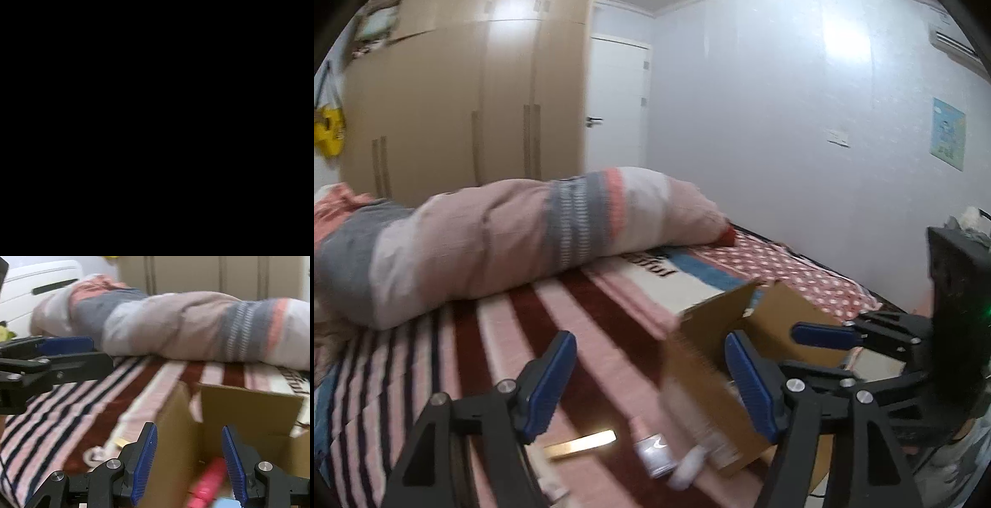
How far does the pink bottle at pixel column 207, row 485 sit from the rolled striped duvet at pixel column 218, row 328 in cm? roughly 46.1 cm
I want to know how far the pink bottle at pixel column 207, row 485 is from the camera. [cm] roughly 24.8 cm
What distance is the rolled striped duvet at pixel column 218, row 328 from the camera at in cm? roughly 55.9 cm
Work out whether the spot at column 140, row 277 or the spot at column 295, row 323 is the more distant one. the spot at column 140, row 277
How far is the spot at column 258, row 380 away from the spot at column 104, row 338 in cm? roughly 57.6 cm
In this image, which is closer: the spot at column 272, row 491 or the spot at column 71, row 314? the spot at column 272, row 491
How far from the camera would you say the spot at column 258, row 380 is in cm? roughly 51.4 cm
